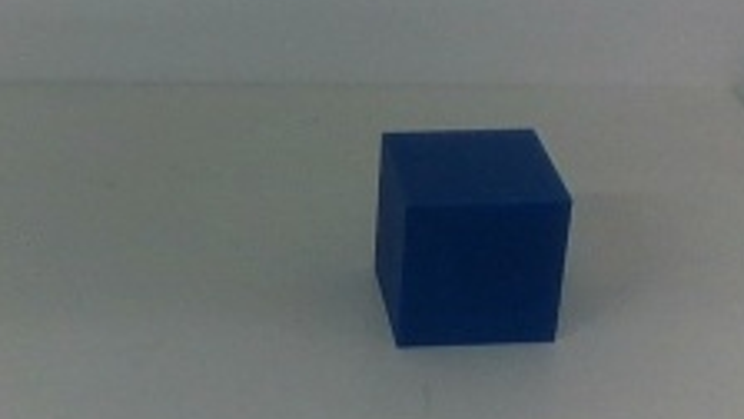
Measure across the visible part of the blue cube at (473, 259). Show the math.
Real size ≈ 6.8 cm
Edges: (473, 131), (473, 344)
Size in the image = 344 - 131 = 213 px
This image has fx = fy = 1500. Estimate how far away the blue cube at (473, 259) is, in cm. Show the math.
Depth = focal length × real size / size in the image = 1500 × 6.8 / 213 = 47.9 cm
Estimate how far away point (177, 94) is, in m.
0.642
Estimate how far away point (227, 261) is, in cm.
51.6
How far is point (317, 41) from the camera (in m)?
0.650
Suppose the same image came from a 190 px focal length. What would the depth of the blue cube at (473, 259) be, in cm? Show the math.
Depth = focal length × real size / size in the image = 190 × 6.8 / 213 = 6.1 cm
